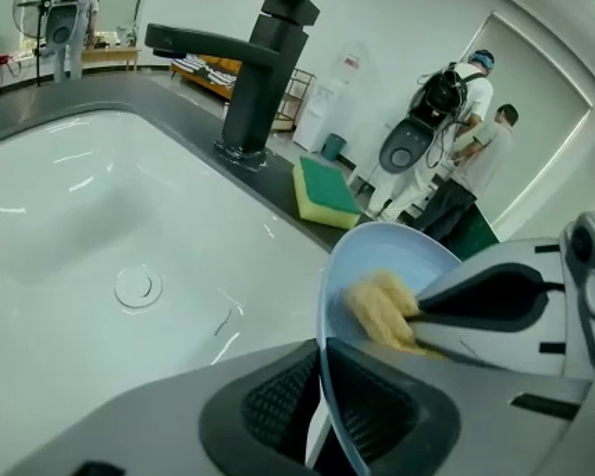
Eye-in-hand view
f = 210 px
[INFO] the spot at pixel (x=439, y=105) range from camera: 111.1 centimeters
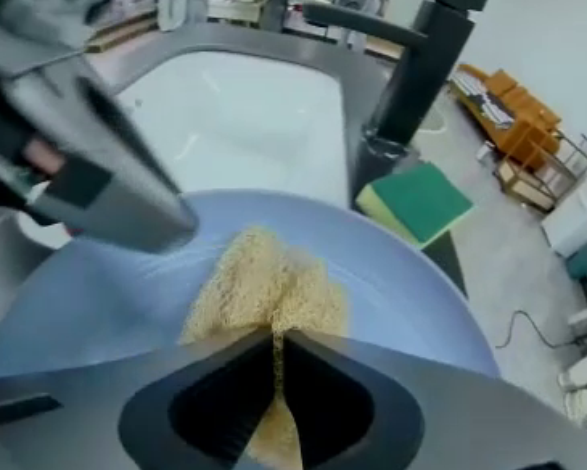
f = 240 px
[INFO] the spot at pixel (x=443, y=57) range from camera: 16.2 centimeters
